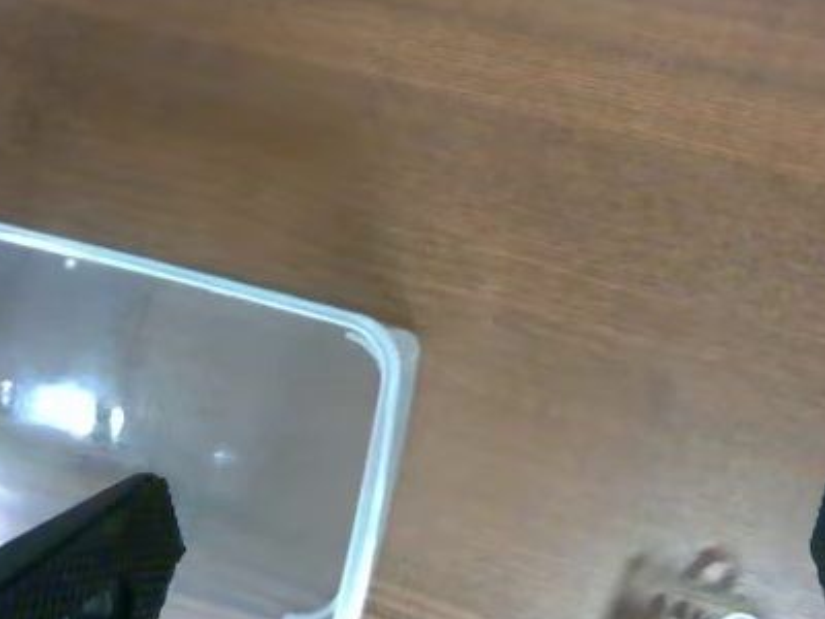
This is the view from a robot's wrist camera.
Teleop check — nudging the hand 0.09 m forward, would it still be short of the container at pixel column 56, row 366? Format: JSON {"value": true}
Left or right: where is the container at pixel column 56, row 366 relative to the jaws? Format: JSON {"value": "left"}
